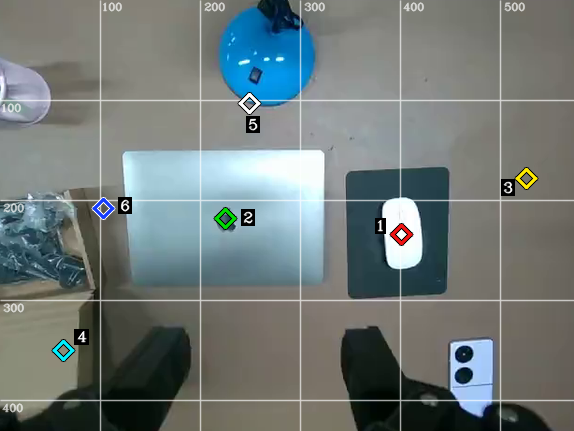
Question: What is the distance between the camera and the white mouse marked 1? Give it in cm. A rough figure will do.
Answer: roughly 55 centimeters

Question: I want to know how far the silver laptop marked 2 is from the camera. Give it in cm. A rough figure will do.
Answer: roughly 56 centimeters

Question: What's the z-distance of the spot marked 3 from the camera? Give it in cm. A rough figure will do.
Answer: roughly 57 centimeters

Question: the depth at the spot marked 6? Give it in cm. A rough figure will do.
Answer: roughly 56 centimeters

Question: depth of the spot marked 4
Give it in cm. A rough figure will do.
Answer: roughly 51 centimeters

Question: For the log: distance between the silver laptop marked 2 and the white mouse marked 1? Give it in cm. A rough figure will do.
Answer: roughly 27 centimeters

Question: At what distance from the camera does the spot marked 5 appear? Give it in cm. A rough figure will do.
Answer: roughly 54 centimeters

